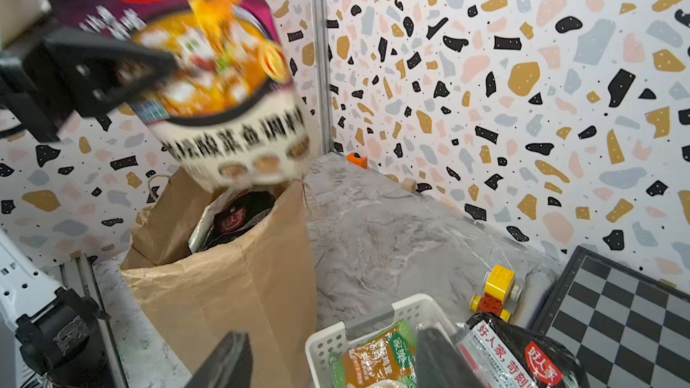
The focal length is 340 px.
In the camera picture, the jaws need to travel toward the large black-and-red condiment packet near (556, 381) by going down.
Measured along the approach axis, the fingertips are short of the tan paper bag near (224, 287) by 205 millimetres.
Moving straight along its axis, the tool tip reaches the level of the large black-and-red condiment packet near (556, 381) after 165 millimetres.
The side offset from the fingertips to the large black-and-red condiment packet near (556, 381) works out to 241 millimetres right.
The side-to-side move that centers the gripper on the tan paper bag near (224, 287) is 122 millimetres left.
